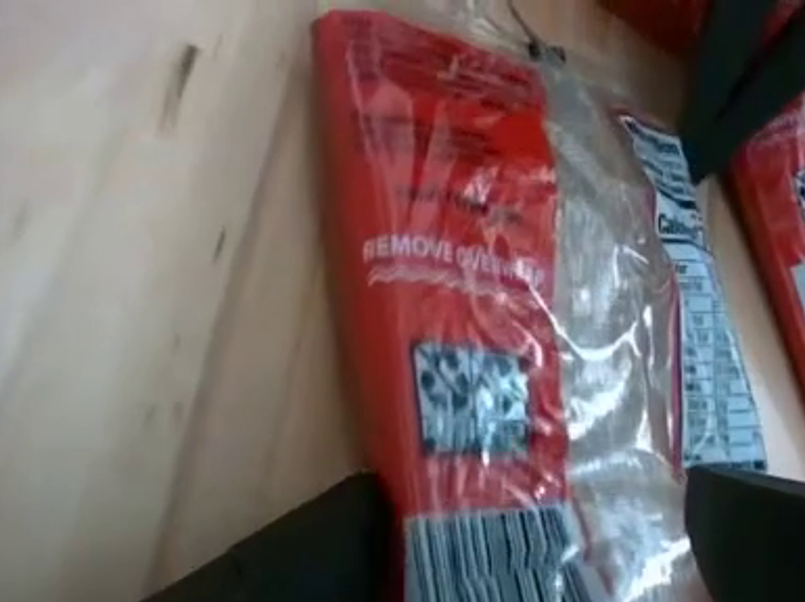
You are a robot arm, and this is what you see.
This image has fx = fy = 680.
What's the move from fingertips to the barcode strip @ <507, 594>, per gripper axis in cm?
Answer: left by 0.5 cm, then down by 0.6 cm, then back by 1.6 cm
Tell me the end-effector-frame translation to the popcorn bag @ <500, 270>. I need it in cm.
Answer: left by 0.5 cm, then up by 3.5 cm, then forward by 1.2 cm
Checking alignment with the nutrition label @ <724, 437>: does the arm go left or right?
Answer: right
